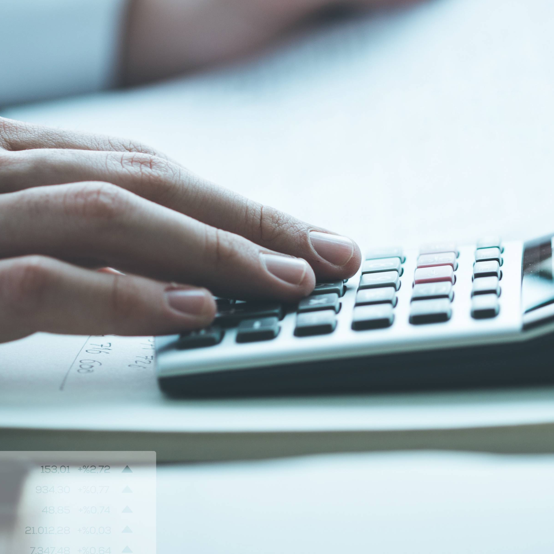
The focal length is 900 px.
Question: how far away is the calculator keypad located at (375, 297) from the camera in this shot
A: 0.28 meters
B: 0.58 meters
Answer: A: 0.28 meters

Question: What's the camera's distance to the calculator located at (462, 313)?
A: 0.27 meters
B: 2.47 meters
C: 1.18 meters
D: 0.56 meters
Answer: A: 0.27 meters

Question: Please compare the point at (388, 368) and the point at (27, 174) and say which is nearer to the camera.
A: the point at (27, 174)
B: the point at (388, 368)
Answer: B: the point at (388, 368)

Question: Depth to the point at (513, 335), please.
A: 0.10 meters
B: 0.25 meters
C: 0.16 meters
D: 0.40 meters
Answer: B: 0.25 meters

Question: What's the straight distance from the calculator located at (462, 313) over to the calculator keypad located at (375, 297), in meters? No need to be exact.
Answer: 0.03 meters

